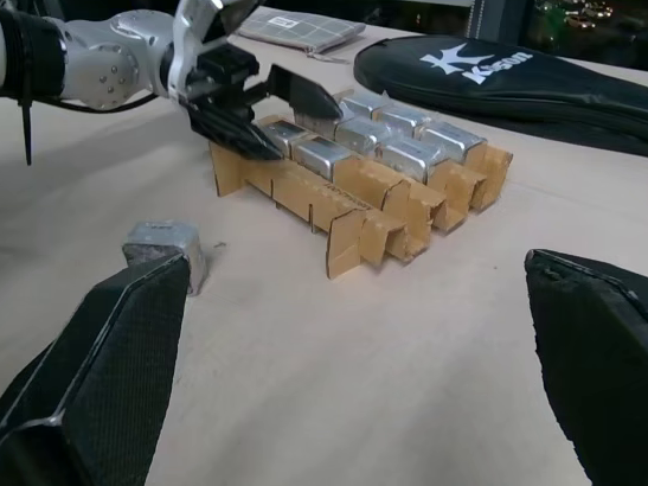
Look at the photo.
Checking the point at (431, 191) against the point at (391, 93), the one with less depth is the point at (431, 191).
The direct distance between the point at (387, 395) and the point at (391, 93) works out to 394 mm.
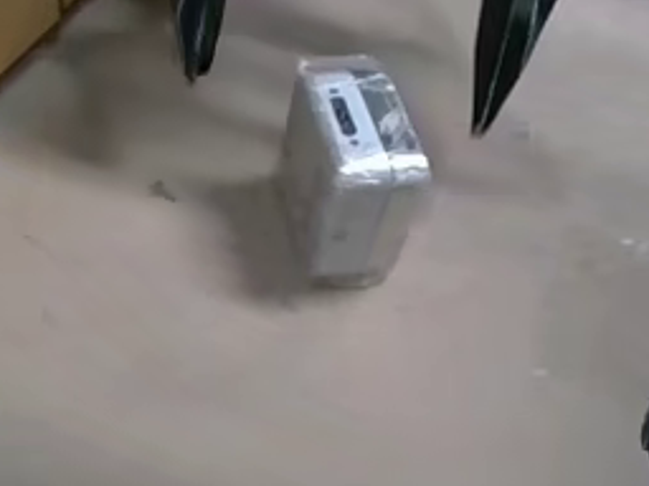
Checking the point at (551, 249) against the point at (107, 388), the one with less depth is the point at (107, 388).
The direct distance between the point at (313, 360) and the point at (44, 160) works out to 90 mm.
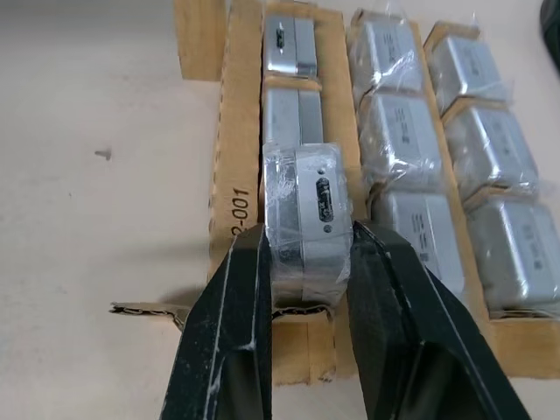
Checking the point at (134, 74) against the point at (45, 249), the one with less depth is the point at (45, 249).
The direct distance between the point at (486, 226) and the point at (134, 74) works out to 182 mm.
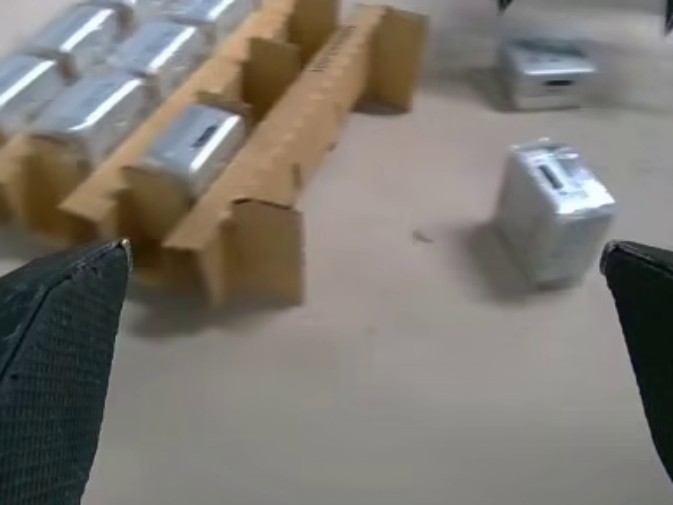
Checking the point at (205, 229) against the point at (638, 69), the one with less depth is the point at (205, 229).
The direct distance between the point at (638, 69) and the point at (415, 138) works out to 137 mm.
